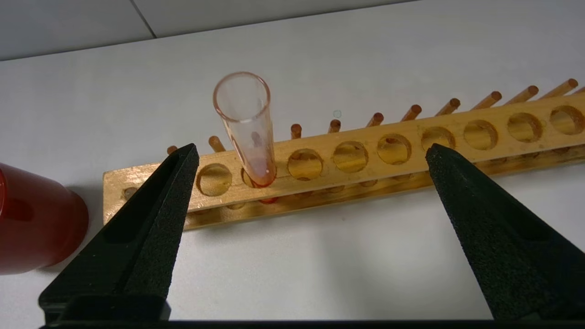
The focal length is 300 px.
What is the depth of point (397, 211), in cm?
27.0
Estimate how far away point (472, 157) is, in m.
0.194
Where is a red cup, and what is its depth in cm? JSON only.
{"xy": [37, 219], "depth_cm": 21.3}
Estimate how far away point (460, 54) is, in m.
0.327
